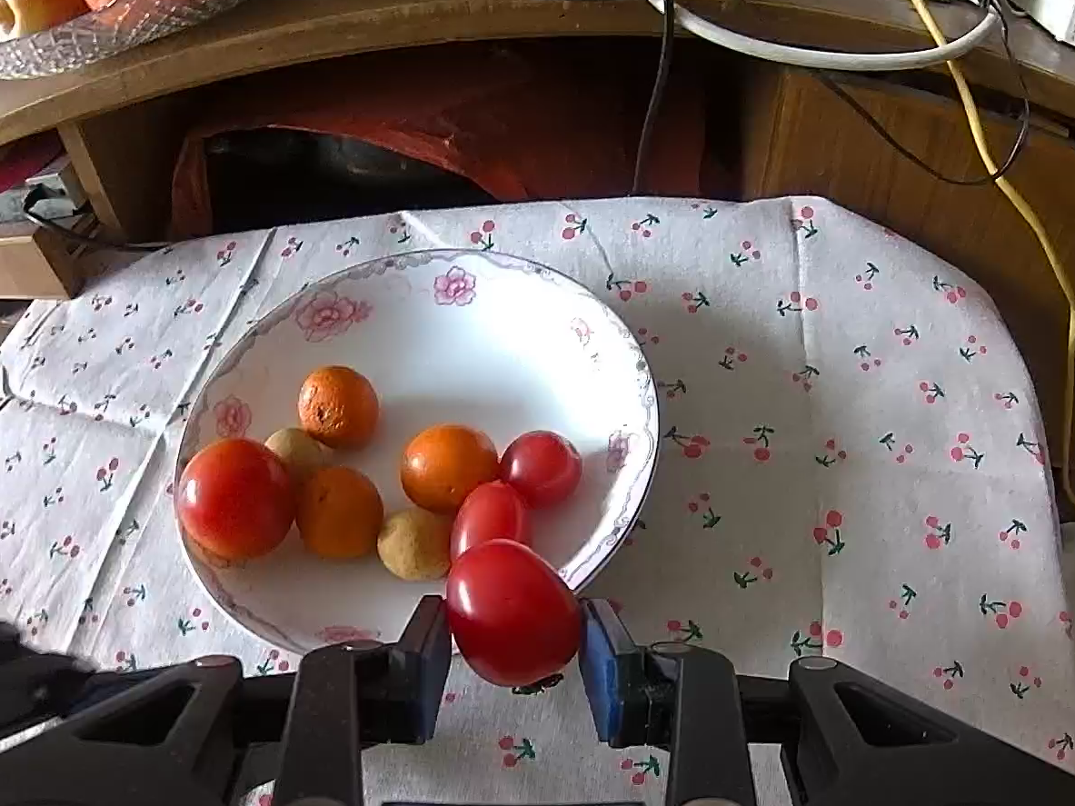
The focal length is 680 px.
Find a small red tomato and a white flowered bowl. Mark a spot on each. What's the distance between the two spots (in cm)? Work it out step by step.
Small red tomato: at (540, 463), depth ~ 22.8 cm
White flowered bowl: at (499, 345), depth ~ 28.6 cm
Gap across the image ~ 5.2 cm
Depth gap = 28.6 - 22.8 = 5.8 cm
Distance = sqrt(gap across the image**2 + depth gap**2) = sqrt(5.2**2 + 5.8**2) = 7.8 cm
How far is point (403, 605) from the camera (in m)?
0.226
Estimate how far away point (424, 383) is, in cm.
28.7
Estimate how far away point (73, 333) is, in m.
0.353
